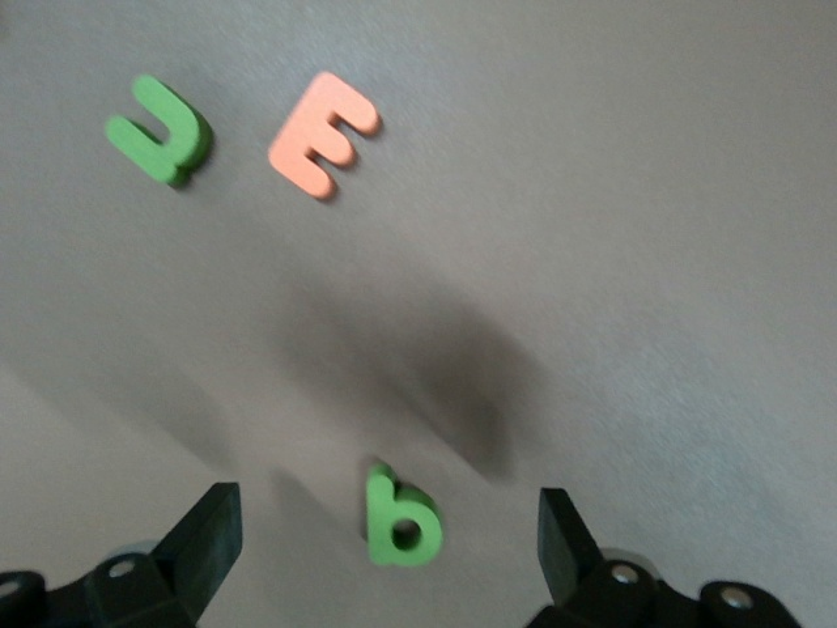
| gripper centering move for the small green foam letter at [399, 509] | Right 0.3 centimetres and up 0.1 centimetres |
